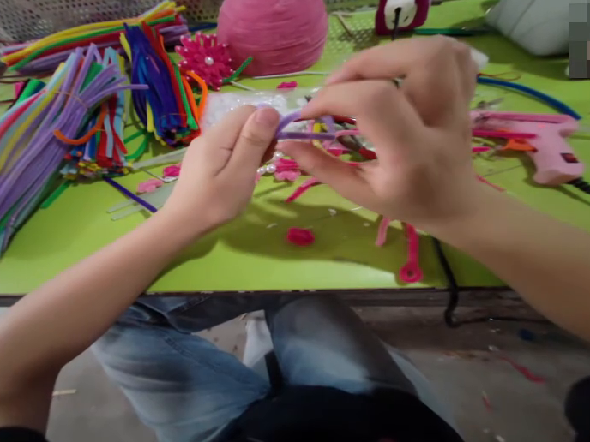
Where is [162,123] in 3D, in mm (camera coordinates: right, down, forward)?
(-148, -144, 274)

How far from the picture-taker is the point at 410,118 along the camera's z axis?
0.421 ft

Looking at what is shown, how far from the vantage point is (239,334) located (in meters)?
0.919

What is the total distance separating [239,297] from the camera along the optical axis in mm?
434

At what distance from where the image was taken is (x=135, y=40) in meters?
0.358

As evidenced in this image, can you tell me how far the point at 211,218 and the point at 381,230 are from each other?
0.525 ft

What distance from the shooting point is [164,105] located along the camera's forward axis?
292 mm

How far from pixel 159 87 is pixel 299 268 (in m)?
0.333

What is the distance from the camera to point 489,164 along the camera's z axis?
1.078 ft

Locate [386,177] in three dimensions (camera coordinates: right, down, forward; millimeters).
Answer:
(46, -30, 156)

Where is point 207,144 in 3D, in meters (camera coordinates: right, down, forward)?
(-0.056, -0.064, 0.161)

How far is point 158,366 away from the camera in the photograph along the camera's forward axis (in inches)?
14.30

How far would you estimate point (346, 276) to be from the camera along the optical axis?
24.4cm

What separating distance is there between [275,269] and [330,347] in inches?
11.74

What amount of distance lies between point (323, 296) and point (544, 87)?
1.558 feet

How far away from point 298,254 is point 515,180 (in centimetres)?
23.9

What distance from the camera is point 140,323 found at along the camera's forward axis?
1.233 feet
